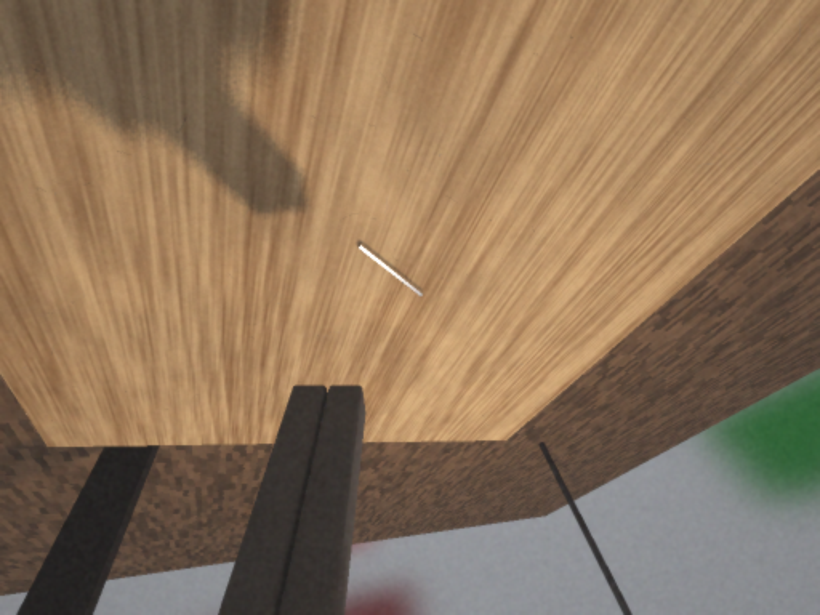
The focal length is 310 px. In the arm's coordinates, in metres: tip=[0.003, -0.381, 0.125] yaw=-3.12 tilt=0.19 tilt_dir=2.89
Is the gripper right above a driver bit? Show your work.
Driver bit: at (389, 268)
Where the gripper would land: (329, 265)
Gap right in the image ≈ 0.039 m
Gap up in the image ≈ -0.004 m
Image right, in the arm's axes = (cos(yaw), sin(yaw)) = (cos(-3.12), sin(-3.12)) = (-1.000, -0.022)
Image up, in the arm's axes = (-sin(yaw), cos(yaw)) = (0.022, -1.000)
Move = gap right * image right + gap up * image up = 0.039 * (-1.000, -0.022) + (-0.004) * (0.022, -1.000) = (-0.039, 0.003) m
New position = tip + move = (0.003, -0.381) + (-0.039, 0.003) = (-0.036, -0.378) m
Length of the move = sqrt((-0.039)^2 + 0.003^2) = 0.039 m
Lined up (within 0.02 m)? 0.039 >= 0.02, so no
